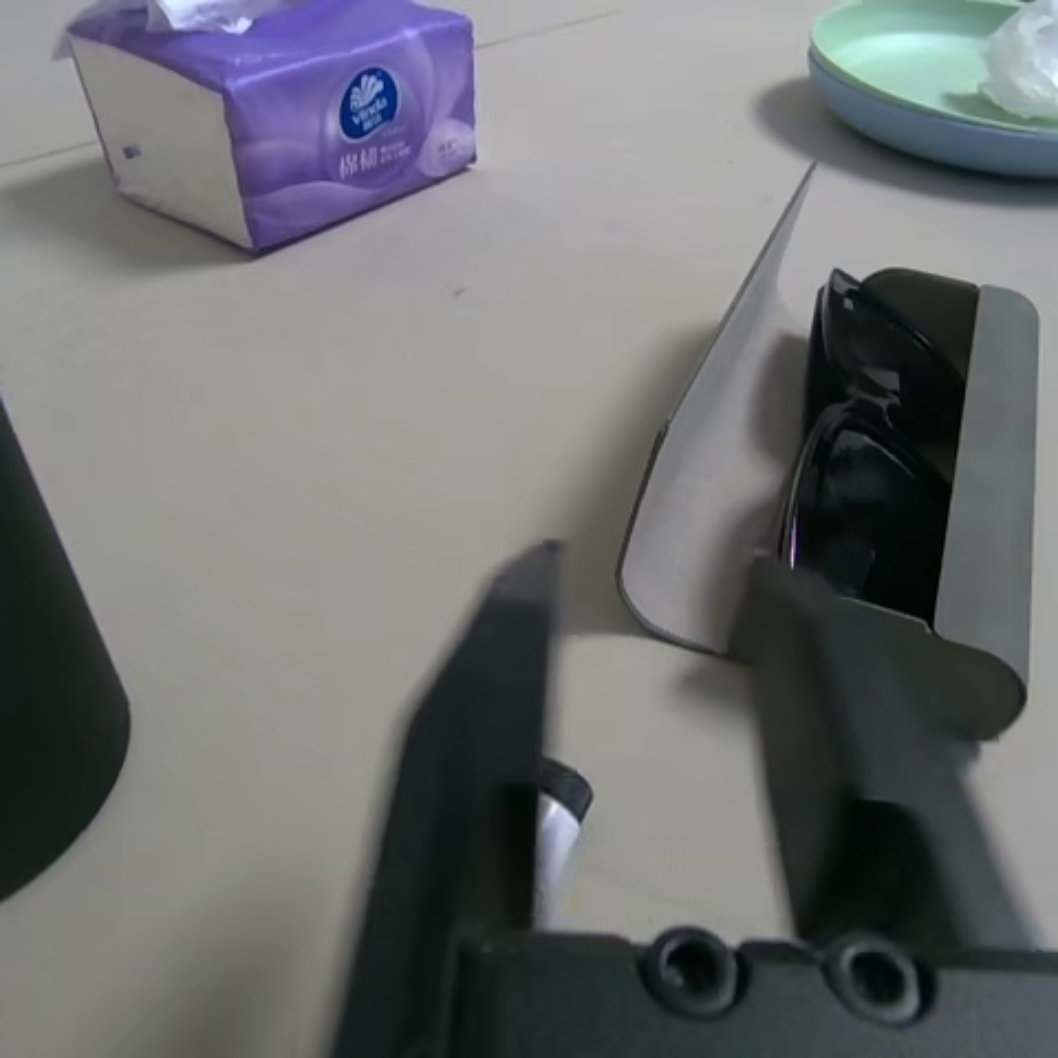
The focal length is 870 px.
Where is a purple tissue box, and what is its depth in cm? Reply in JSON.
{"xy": [261, 137], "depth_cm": 29.2}
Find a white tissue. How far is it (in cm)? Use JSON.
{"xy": [1026, 54], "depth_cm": 41.7}
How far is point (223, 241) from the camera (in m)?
0.327
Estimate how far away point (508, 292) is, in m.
0.310
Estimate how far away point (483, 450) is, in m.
0.245
